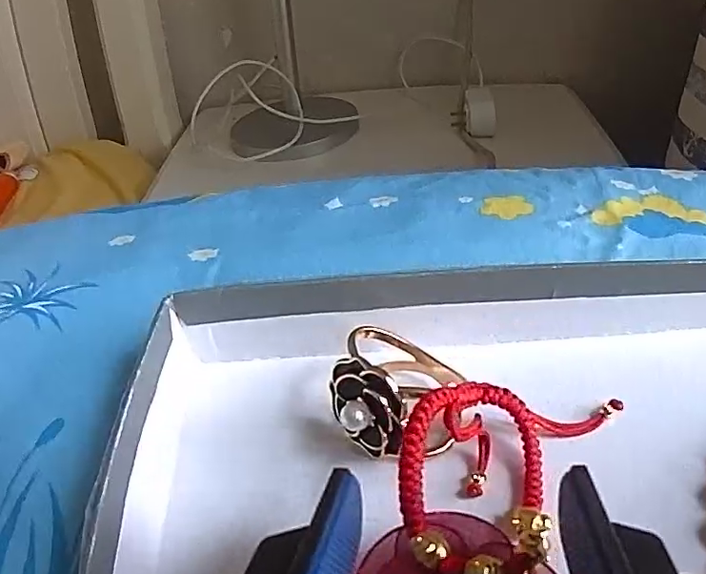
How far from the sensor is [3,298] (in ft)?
0.766

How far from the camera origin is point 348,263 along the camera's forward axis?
0.227 meters

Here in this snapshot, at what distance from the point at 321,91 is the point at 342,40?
2.94 inches

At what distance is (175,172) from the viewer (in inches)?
25.01

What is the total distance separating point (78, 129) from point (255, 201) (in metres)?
0.612

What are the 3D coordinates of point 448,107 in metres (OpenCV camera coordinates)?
(0.107, -0.215, 0.672)

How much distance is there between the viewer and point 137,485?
146 millimetres

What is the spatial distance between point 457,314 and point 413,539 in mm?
84

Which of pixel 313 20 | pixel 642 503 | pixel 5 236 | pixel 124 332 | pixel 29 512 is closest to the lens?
pixel 642 503

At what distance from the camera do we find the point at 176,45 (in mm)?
711

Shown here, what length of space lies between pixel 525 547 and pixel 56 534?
0.454 ft

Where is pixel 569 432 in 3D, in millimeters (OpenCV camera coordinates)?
(62, 42, 159)

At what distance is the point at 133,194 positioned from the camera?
0.635 meters

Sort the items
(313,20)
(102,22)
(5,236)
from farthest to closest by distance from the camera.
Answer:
(313,20)
(102,22)
(5,236)

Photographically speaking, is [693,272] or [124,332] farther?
[124,332]

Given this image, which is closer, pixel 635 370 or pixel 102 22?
pixel 635 370

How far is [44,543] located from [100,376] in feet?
0.213

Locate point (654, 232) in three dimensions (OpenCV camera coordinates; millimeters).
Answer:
(128, -26, 228)

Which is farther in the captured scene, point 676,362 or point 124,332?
point 124,332

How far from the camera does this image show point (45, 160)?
2.236 ft

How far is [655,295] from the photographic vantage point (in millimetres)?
179

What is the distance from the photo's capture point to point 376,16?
687 millimetres

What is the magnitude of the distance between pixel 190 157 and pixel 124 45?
0.176 metres
